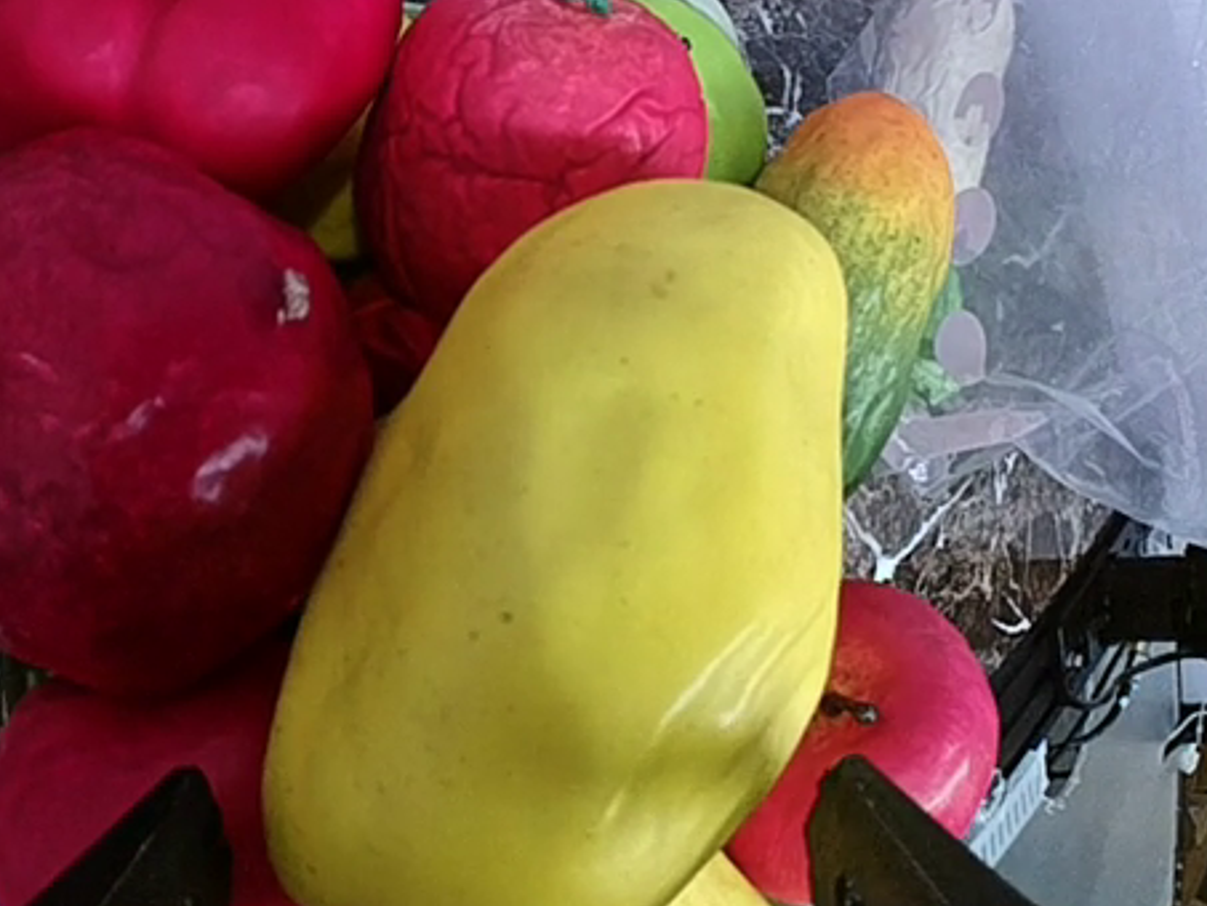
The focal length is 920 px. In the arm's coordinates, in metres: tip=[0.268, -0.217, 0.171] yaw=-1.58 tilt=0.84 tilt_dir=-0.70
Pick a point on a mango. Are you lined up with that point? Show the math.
Mango: at (560, 659)
Spot straight below the gripper: (521, 815)
Gap right in the image ≈ -0.006 m (measured in the arm's xy plane; from this camera angle, the point appears right of the landing spot)
Gap up in the image ≈ 0.021 m
Image right, in the arm's axes = (cos(yaw), sin(yaw)) = (cos(-1.58), sin(-1.58)) = (-0.009, -1.000)
Image up, in the arm's axes = (-sin(yaw), cos(yaw)) = (1.000, -0.009)
Move = gap right * image right + gap up * image up = -0.006 * (-0.009, -1.000) + 0.021 * (1.000, -0.009) = (0.021, 0.006) m
Target = tip + move = (0.268, -0.217) + (0.021, 0.006) = (0.289, -0.211) m
Distance to move = sqrt(0.021^2 + 0.006^2) = 0.022 m
Lined up (within 0.02 m)? 0.022 >= 0.02, so no
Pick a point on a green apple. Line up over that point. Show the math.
Green apple: at (731, 94)
Spot straight below the gripper: (521, 815)
Gap right in the image ≈ 0.107 m
Gap up in the image ≈ 0.135 m
Image right, in the arm's axes = (cos(yaw), sin(yaw)) = (cos(-1.58), sin(-1.58)) = (-0.009, -1.000)
Image up, in the arm's axes = (-sin(yaw), cos(yaw)) = (1.000, -0.009)
Move = gap right * image right + gap up * image up = 0.107 * (-0.009, -1.000) + 0.135 * (1.000, -0.009) = (0.134, -0.108) m
Target = tip + move = (0.268, -0.217) + (0.134, -0.108) = (0.402, -0.325) m
Distance to move = sqrt(0.134^2 + (-0.108)^2) = 0.172 m
Lined up to begin with (within 0.02 m)? 0.172 >= 0.02, so no
